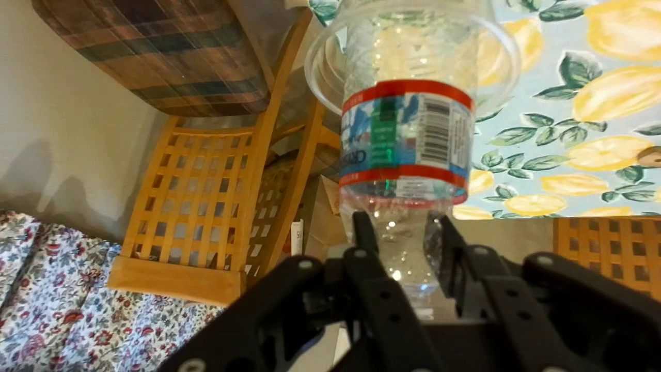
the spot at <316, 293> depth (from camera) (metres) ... 0.116
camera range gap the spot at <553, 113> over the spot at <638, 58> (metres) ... 0.076
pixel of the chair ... <206, 196>
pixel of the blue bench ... not in the image
